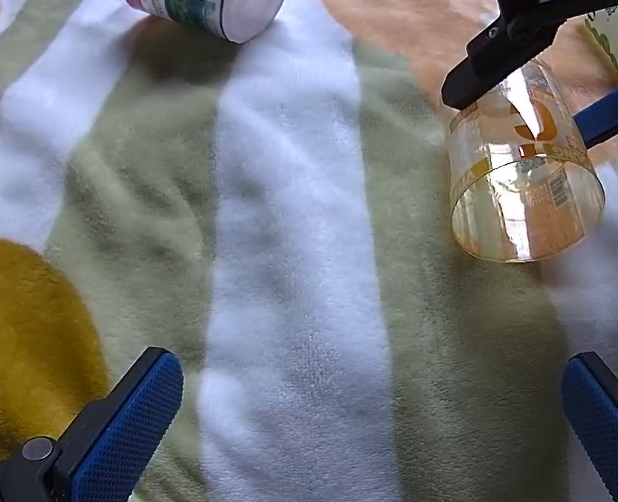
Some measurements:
What distance separates the spot located at (299, 231) from the camera?
=> I'd say 17.8 cm.
Relative to the camera, is the spot at (412, 67) farther off than the spot at (490, 474)? Answer yes or no.
=> yes
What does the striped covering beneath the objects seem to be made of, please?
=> Soft, plush fabric
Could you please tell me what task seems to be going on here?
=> A gripper seems to be grasping or placing a clear, tinted cylindrical object on a soft cloth.
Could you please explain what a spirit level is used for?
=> A spirit level is used to check whether a surface is perfectly horizontal or vertical.
How much distance separates the camera from the spot at (171, 222)?
=> That's 18.2 cm.
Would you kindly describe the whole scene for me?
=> A plush cloth with green and white stripes and patches of mustard and peach fills most of the view. At the upper right, black and blue gripper fingers are at a transparent, amber-tinted cylinder with printed markings, and part of another container is visible at the top. Two more blue-padded finger tips reach in from the lower corners.
